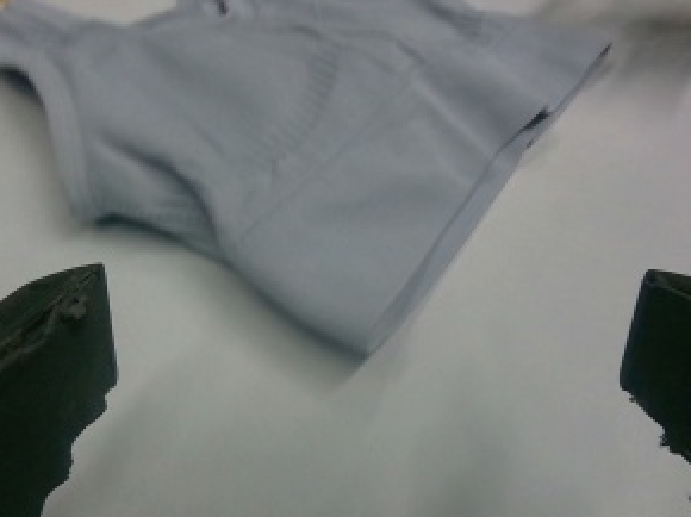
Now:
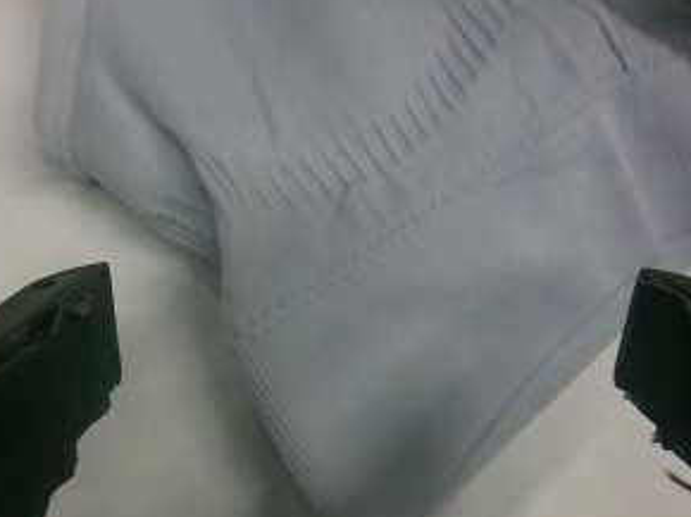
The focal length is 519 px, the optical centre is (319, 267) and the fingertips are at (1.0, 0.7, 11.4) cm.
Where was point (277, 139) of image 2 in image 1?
[222, 150]
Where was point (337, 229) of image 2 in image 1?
[276, 183]
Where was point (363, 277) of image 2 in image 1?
[302, 203]
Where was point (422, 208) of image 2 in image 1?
[326, 162]
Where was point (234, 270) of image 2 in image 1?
[220, 216]
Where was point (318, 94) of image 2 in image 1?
[238, 121]
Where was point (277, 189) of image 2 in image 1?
[232, 172]
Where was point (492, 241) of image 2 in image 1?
[377, 170]
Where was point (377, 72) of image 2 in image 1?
[271, 100]
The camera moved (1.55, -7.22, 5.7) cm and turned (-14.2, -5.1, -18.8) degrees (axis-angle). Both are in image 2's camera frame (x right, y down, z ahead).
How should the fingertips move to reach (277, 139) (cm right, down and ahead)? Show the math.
Match in image 1: (222, 150)
Lens distortion: small
Without the rotation = (222, 150) rotated by (14.2, 5.1, 18.8) degrees = (330, -13)
Parallax in y = -13 - 139 = -152 px
Pixels from centre = -13 - 267 = -280 px
Depth = (focal length * move down - pixels from centre * move ahead) / parallax = (519 * (-7.22) - (-280) * 5.7) / (-152) = (-3747.18 - (-1596)) / (-152) = -2151.18 / (-152) = 14.2 cm
Right of the camera = (x - centre x) * depth / focal length = (277 - 319) * 14.2 / 519 = -1.1 cm
Down from the camera = (y - centre y) * depth / focal length = (139 - 267) * 14.2 / 519 = -3.5 cm
Offset = (right, down, depth) - fingertips = (-1.1, -3.5, 14.2) - (1.0, 0.7, 11.4) = (-2.1, -4.2, 2.8) cm
Would closing now pinch that exact spot? no
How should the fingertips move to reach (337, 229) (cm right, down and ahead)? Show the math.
Match in image 1: (276, 183)
Lens distortion: small
Without the rotation = (276, 183) rotated by (14.2, 5.1, 18.8) degrees = (374, 42)
Parallax in y = 42 - 229 = -187 px
Pixels from centre = 42 - 267 = -225 px
Depth = (focal length * move down - pixels from centre * move ahead) / parallax = (519 * (-7.22) - (-225) * 5.7) / (-187) = (-3747.18 - (-1282.5)) / (-187) = -2464.68 / (-187) = 13.2 cm
Right of the camera = (x - centre x) * depth / focal length = (337 - 319) * 13.2 / 519 = 0.5 cm
Down from the camera = (y - centre y) * depth / focal length = (229 - 267) * 13.2 / 519 = -1.0 cm
Offset = (right, down, depth) - fingertips = (0.5, -1.0, 13.2) - (1.0, 0.7, 11.4) = (-0.5, -1.7, 1.8) cm
Would closing now pinch that exact spot? no
